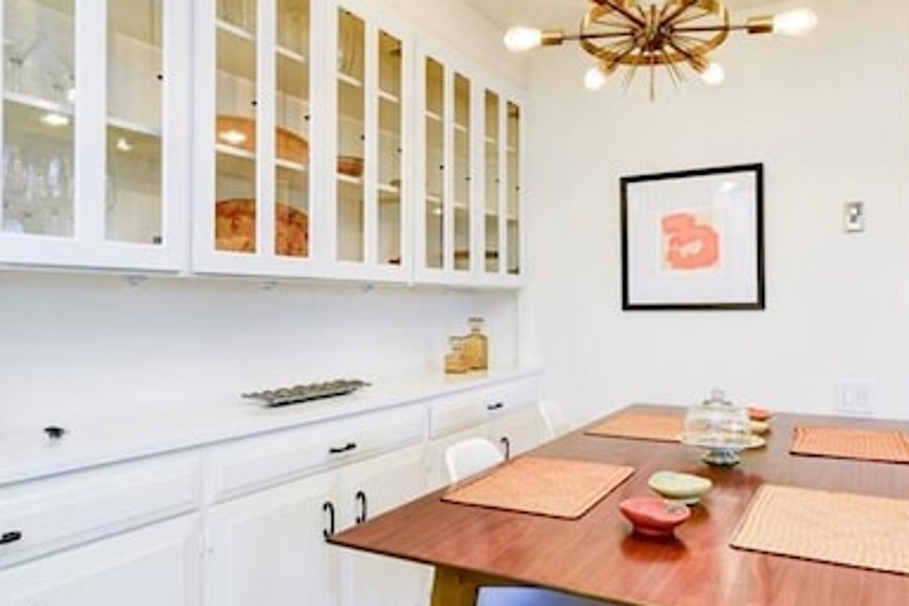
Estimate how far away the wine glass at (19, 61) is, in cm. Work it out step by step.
Endpoints: (23, 25), (13, 91)
Real size ≈ 14.9 cm
Size in the image = √((23 - 13)² + (91 - 25)²) = 67 px
Focal length ≈ 690 px
Distance from the camera = focal length · real size / size in the image = 690 · 14.9 / 67 = 153.4 cm
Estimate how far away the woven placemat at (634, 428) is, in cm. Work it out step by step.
Endpoints: (587, 429), (683, 436)
Real size ≈ 32.4 cm
Size in the image = √((683 - 587)² + (436 - 429)²) = 96 px
Distance from the camera = focal length · real size / size in the image = 690 · 32.4 / 96 = 232.9 cm
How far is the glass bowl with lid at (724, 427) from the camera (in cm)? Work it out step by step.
Endpoints: (690, 407), (744, 451)
Real size ≈ 19.0 cm
Size in the image = √((744 - 690)² + (451 - 407)²) = 70 px
Distance from the camera = focal length · real size / size in the image = 690 · 19.0 / 70 = 187.3 cm
